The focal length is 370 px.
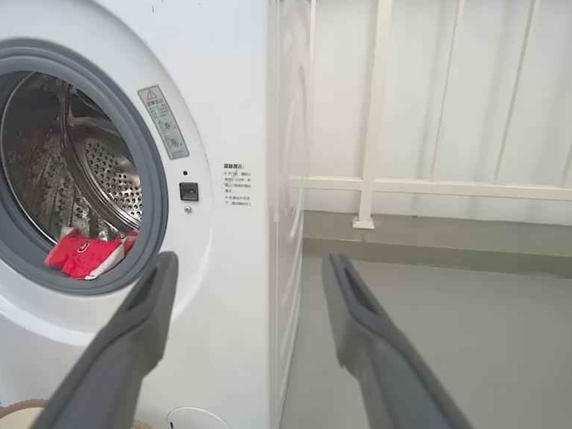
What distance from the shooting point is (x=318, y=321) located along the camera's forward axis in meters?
0.932

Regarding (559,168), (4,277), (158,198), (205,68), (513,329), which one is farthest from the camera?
(559,168)

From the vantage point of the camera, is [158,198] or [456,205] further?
[456,205]

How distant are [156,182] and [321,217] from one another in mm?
1050

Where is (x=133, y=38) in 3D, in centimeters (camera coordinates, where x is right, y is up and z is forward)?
(-15.5, 18.0, 35.9)

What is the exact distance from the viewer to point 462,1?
1.152 metres

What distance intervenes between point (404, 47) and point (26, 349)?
1344mm

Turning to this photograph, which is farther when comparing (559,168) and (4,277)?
(559,168)

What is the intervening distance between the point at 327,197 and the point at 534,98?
72.4 centimetres

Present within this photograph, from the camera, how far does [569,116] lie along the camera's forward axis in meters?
1.259

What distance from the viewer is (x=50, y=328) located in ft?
1.681

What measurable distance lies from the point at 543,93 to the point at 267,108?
1.247 m

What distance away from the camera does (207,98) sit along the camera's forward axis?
0.358 metres

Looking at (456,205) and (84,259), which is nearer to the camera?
(84,259)

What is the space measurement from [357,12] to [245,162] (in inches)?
44.85

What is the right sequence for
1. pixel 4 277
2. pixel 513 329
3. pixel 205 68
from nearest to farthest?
1. pixel 205 68
2. pixel 4 277
3. pixel 513 329

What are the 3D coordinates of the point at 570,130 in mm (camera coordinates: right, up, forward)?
(901, 267, 1268)

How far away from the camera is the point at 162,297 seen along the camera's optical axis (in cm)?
8.2

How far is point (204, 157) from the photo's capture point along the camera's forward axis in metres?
0.394

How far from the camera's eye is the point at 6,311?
507 millimetres

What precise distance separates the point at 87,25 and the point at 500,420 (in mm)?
885

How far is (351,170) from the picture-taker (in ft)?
4.612

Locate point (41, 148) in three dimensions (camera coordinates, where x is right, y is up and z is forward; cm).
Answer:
(-51.7, 14.1, 71.4)
